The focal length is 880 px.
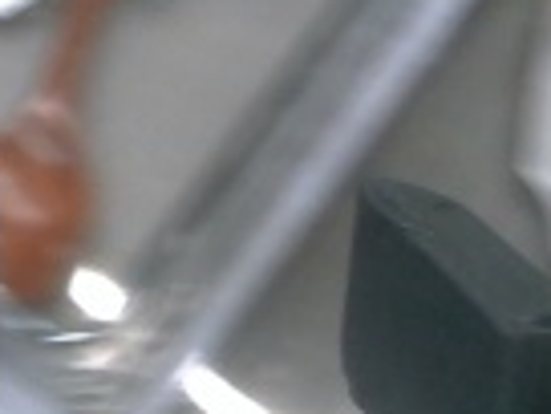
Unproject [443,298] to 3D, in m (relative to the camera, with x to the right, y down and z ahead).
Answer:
(0.014, 0.008, 0.084)

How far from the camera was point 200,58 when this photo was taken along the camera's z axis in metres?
0.288

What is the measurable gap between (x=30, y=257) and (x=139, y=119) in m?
0.064

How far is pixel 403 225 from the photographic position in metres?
0.092

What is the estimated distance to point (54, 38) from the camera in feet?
0.939

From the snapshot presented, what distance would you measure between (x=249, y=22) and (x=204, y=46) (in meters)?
0.018

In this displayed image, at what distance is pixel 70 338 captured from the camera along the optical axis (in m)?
0.240

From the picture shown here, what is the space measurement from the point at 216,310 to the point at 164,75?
0.082 m

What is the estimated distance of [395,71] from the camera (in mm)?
292

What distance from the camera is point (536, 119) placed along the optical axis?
28.7 cm

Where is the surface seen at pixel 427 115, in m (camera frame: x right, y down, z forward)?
(0.045, -0.028, 0.285)

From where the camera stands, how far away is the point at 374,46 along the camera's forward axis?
0.973 feet

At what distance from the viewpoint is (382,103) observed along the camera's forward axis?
0.937ft

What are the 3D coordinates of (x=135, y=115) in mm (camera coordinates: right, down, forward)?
(-45, -29, 276)

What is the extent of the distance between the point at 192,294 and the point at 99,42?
9.4cm

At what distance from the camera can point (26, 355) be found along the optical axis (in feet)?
0.778
